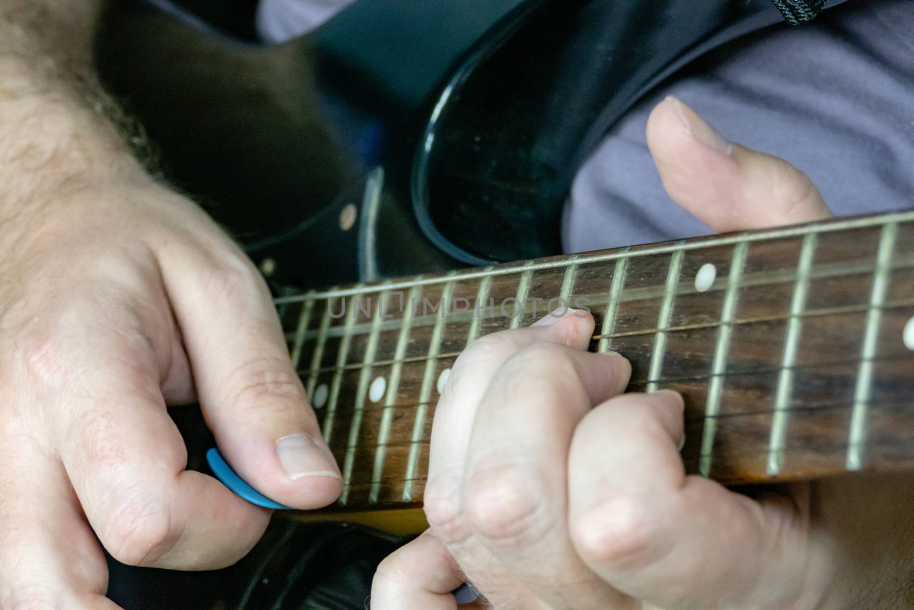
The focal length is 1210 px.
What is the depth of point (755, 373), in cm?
25.5
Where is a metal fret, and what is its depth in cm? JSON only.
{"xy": [869, 349], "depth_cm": 24.2}
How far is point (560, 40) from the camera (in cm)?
36.2
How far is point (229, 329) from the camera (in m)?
0.330
